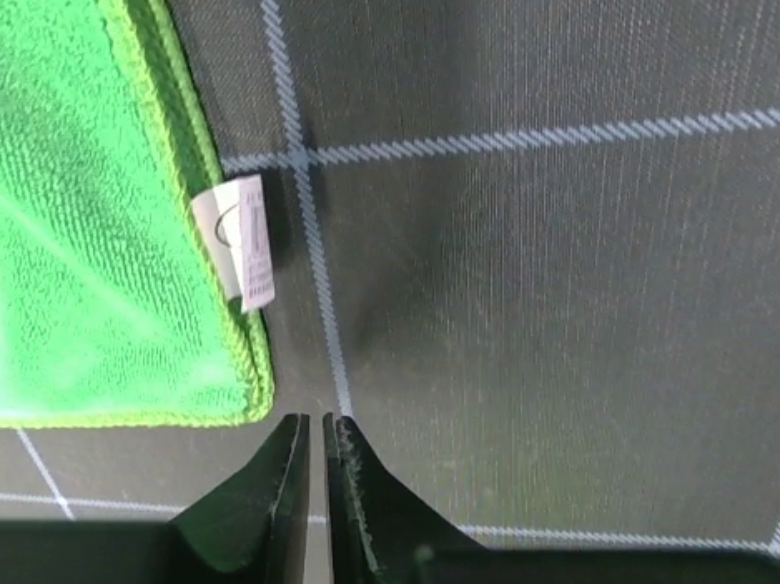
Query: Ignore everything else; how wide is the white label seen at x=230, y=210, in centimeters?
Result: 1.2 cm
Query: distance camera the green towel
A: 13.3 cm B: 9.0 cm
Result: A
